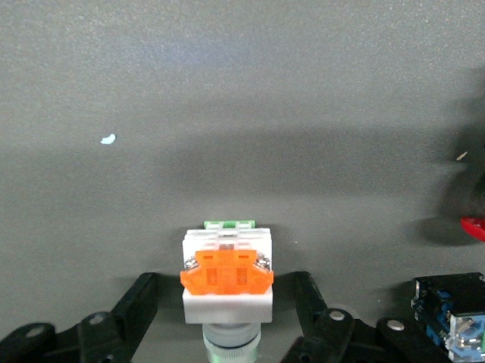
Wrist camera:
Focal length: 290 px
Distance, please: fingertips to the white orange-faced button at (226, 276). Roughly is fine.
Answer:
6 centimeters.
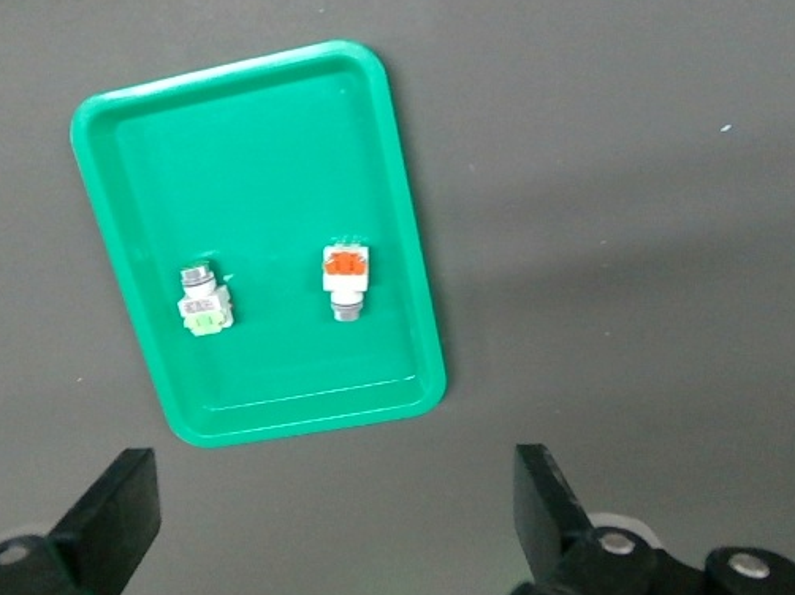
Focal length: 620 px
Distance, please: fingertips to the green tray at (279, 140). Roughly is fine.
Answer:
39 centimeters.
